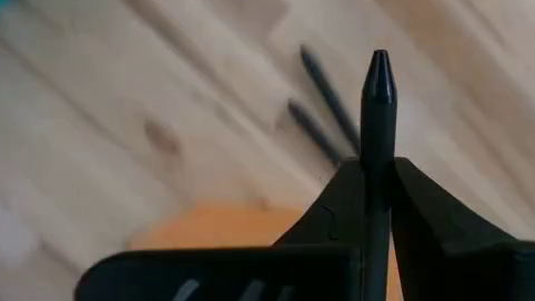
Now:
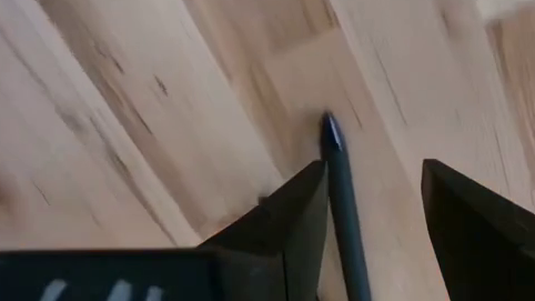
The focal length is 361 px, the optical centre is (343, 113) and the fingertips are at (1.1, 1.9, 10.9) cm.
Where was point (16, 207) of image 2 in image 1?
[181, 154]
